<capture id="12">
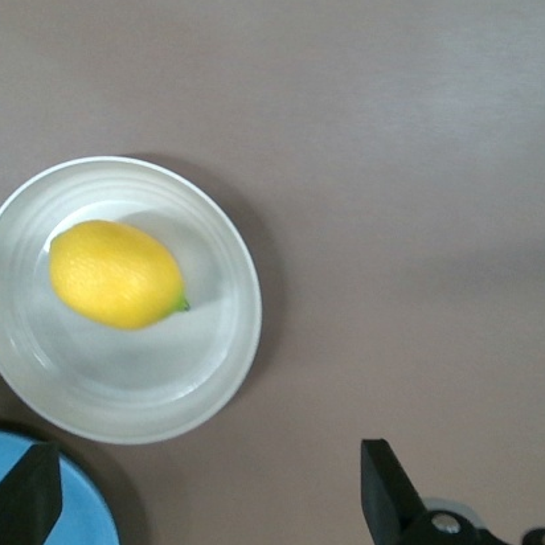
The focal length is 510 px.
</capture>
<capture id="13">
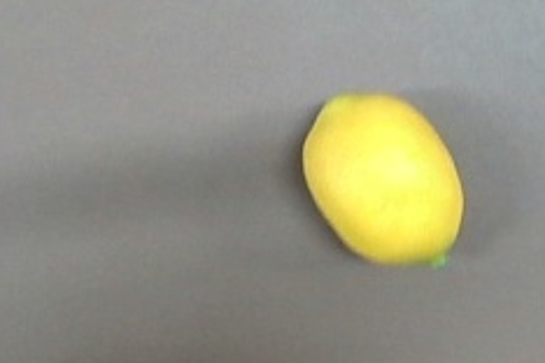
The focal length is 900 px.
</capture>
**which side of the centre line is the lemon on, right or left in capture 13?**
Right

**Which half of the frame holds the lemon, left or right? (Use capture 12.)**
Left

